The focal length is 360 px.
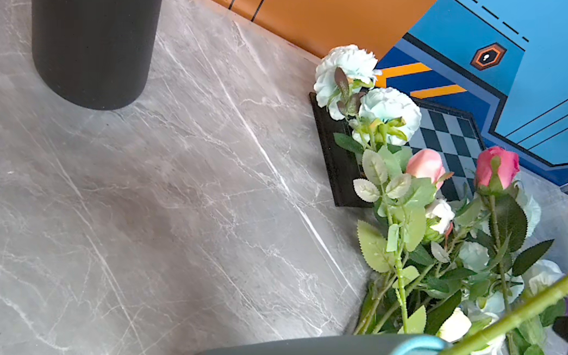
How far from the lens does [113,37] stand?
0.935 feet

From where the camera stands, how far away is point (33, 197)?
0.923 feet

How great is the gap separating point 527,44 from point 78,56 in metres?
0.598

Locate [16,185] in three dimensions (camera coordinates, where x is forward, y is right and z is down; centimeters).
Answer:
(27.9, -21.3, 0.7)

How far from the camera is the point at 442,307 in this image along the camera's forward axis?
0.381 meters

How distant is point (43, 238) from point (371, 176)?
12.07 inches

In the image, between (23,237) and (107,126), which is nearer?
(23,237)

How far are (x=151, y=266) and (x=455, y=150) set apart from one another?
1.552 feet

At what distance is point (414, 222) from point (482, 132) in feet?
1.377

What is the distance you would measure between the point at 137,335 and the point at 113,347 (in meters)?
0.019

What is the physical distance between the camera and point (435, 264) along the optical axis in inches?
17.31

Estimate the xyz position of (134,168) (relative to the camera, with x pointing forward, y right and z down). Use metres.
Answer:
(0.336, -0.140, -0.007)

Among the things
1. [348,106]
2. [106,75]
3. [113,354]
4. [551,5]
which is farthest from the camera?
[551,5]

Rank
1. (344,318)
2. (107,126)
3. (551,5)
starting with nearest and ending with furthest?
(107,126), (344,318), (551,5)

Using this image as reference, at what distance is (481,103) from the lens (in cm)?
67.3

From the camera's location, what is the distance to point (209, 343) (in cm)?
30.0

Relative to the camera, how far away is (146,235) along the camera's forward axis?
1.030 feet

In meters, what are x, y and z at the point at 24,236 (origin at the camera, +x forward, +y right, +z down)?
(0.266, -0.199, 0.043)

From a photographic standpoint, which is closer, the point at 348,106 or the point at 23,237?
the point at 23,237

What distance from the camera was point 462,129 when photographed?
616 millimetres

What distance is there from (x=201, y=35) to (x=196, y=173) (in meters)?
0.179

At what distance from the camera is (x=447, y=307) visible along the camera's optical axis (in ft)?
1.236

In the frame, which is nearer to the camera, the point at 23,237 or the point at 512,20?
the point at 23,237
